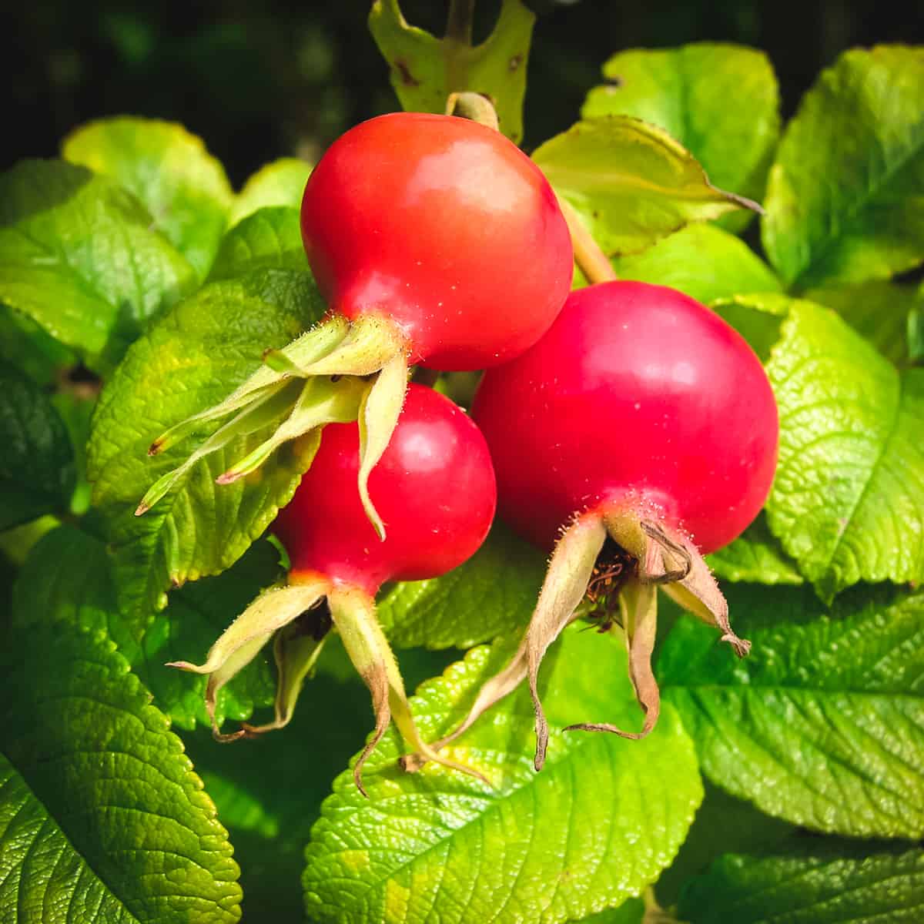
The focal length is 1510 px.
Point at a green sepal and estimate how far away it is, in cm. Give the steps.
Position in the image: (379, 679)
Opposite edges: (340, 585), (416, 768)
Size in pixels = sqrt((416 - 340)^2 + (768 - 585)^2) = 198 px
Actual size ≈ 1.6 cm
Distance from the camera = focal length * actual size / size in pixels = 1510 * 1.6 / 198 = 12.2 cm
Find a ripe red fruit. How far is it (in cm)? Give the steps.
Position in the image: (628, 467)
Opposite edges: (540, 766), (657, 286)
Size in pixels = sqrt((657 - 540)^2 + (766 - 286)^2) = 494 px
Actual size ≈ 4.2 cm
Distance from the camera = focal length * actual size / size in pixels = 1510 * 4.2 / 494 = 12.8 cm
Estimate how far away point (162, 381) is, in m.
0.13
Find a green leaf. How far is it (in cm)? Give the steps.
Position in the image: (171, 398)
Opposite edges: (132, 620), (249, 276)
Size in pixels = sqrt((249 - 132)^2 + (620 - 276)^2) = 363 px
Actual size ≈ 3.1 cm
Distance from the camera = focal length * actual size / size in pixels = 1510 * 3.1 / 363 = 12.9 cm
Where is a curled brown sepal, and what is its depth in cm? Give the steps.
Position in the image: (544, 625)
Opposite edges: (439, 748), (596, 517)
Size in pixels = sqrt((596 - 439)^2 + (748 - 517)^2) = 279 px
Actual size ≈ 2.3 cm
Distance from the camera = focal length * actual size / size in pixels = 1510 * 2.3 / 279 = 12.4 cm
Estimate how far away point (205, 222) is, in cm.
18.0
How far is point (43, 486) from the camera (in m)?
0.15
